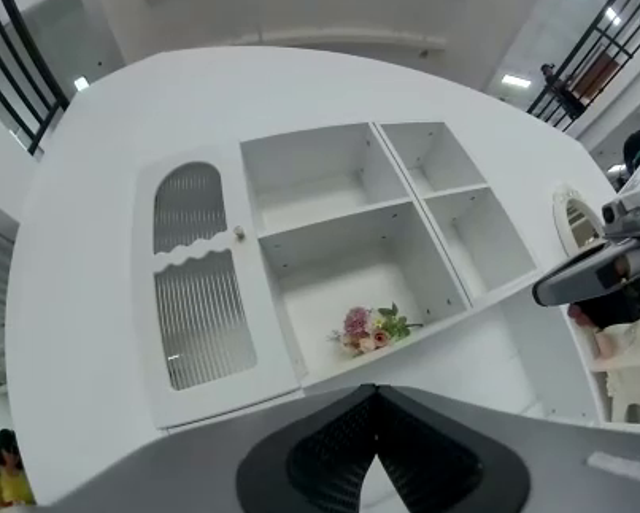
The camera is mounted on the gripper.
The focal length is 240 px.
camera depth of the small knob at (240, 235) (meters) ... 0.509
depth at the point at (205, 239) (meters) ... 0.522
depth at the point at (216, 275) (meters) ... 0.489
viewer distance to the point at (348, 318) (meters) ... 0.530
